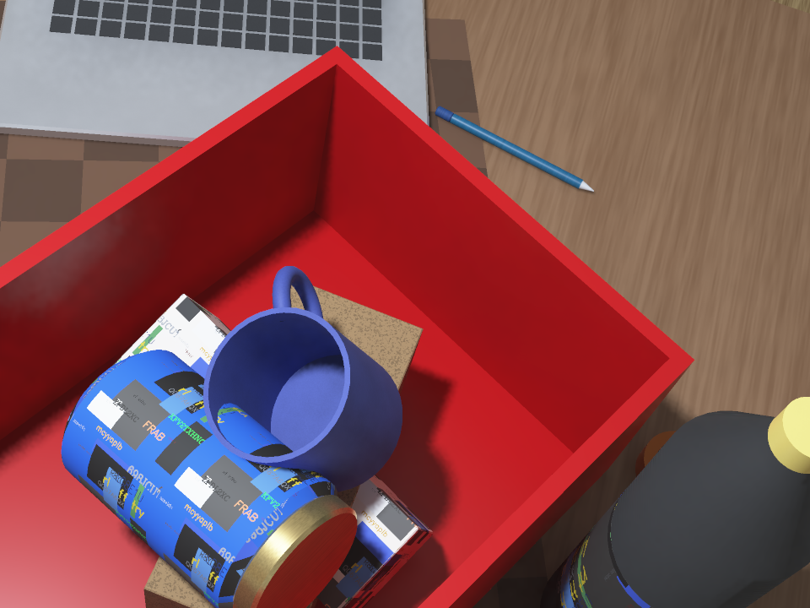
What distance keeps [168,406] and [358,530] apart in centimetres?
14.1

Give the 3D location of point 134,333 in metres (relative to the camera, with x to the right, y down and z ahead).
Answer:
(-0.185, 0.021, 0.827)

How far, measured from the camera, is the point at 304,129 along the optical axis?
0.801 meters

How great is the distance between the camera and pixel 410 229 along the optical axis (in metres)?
0.825

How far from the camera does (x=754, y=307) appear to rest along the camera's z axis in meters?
0.936

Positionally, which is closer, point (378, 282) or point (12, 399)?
point (12, 399)

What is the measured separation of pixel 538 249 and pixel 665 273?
9.54 inches

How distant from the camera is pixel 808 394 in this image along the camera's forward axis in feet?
2.966

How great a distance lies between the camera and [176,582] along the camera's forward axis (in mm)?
663

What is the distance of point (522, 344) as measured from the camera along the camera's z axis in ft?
2.653

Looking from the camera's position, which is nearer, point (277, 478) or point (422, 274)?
point (277, 478)

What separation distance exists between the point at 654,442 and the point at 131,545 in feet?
1.182

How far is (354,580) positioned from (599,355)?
0.204m

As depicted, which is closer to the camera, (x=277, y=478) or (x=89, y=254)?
(x=277, y=478)

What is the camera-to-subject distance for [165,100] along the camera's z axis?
0.931 meters

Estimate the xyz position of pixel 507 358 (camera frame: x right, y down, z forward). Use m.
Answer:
(0.071, 0.038, 0.834)

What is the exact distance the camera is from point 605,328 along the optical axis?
72.8cm

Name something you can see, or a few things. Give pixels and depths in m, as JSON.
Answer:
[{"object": "pen", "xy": [512, 149], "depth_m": 0.965}]
